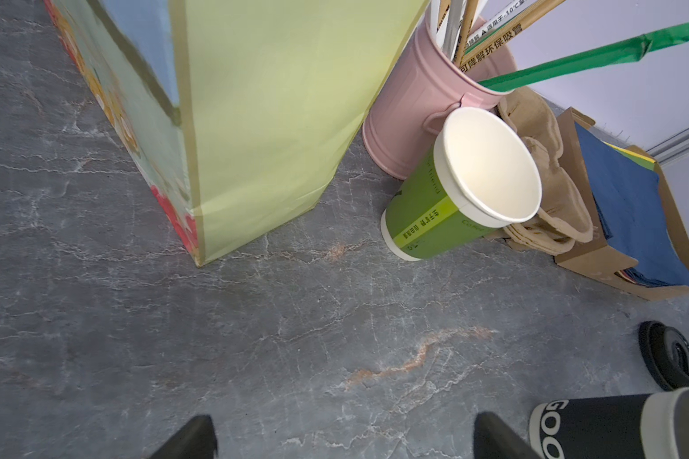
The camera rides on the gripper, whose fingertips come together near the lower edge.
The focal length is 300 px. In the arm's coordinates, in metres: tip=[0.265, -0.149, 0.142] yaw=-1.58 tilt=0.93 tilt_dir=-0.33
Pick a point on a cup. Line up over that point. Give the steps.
Cup: at (599, 448)
Going straight down, the gripper lands at: (260, 417)
Error right in the image ≈ 0.241 m
Error up in the image ≈ -0.024 m
Image right, in the arm's axes = (cos(yaw), sin(yaw)) = (cos(-1.58), sin(-1.58)) = (-0.009, -1.000)
Image up, in the arm's axes = (-sin(yaw), cos(yaw)) = (1.000, -0.009)
Move = error right * image right + error up * image up = 0.241 * (-0.009, -1.000) + (-0.024) * (1.000, -0.009) = (-0.026, -0.241) m
New position = tip + move = (0.265, -0.149) + (-0.026, -0.241) = (0.239, -0.390) m
Length of the move = sqrt((-0.026)^2 + (-0.241)^2) = 0.242 m
Lined up before moving (within 0.02 m)? 0.242 >= 0.02, so no
